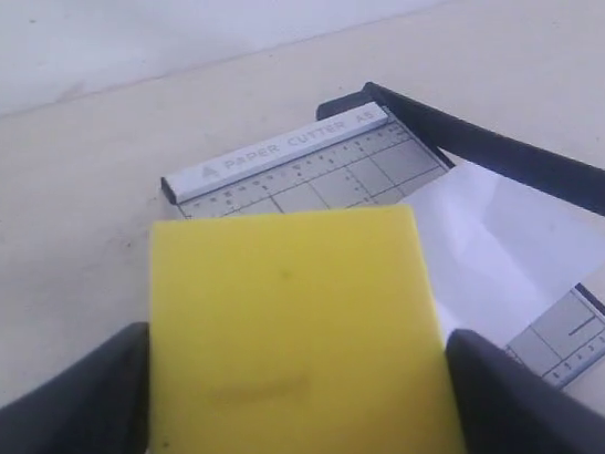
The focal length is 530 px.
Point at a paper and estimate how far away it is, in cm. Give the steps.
Position in the image: (504, 248)
Edges: (435, 182), (543, 310)
Size in pixels = √((543 − 435)² + (310 − 182)²) = 167 px
Actual size ≈ 10.3 cm
Depth = focal length × actual size ÷ size in pixels = 530 × 10.3 ÷ 167 = 32.7 cm
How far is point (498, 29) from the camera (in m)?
0.550
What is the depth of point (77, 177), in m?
0.368
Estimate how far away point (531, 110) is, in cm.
47.7
